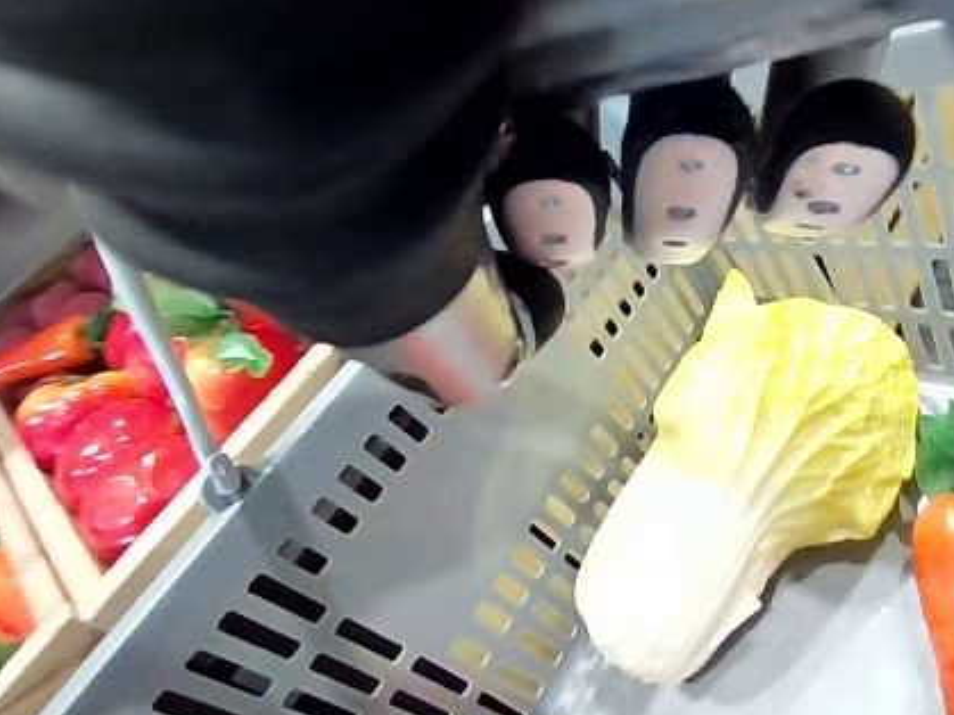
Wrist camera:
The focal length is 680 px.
The real width of the pale yellow-white leafy vegetable at (782, 454) is roughly 82 mm.
From one end to the other, the pale yellow-white leafy vegetable at (782, 454) is roughly 156 mm.
From where the picture was taken, the pale yellow-white leafy vegetable at (782, 454) is about 259 mm away.
